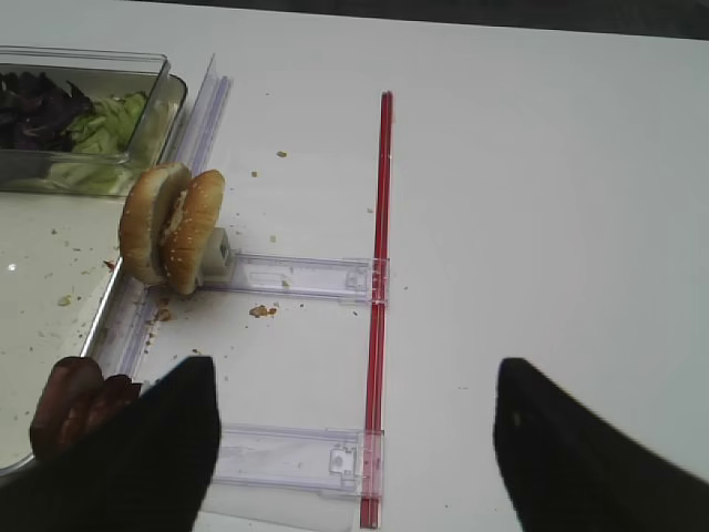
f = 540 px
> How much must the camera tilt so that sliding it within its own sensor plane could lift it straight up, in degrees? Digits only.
55
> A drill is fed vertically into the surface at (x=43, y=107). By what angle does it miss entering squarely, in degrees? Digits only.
5
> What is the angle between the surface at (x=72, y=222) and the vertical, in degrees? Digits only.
89
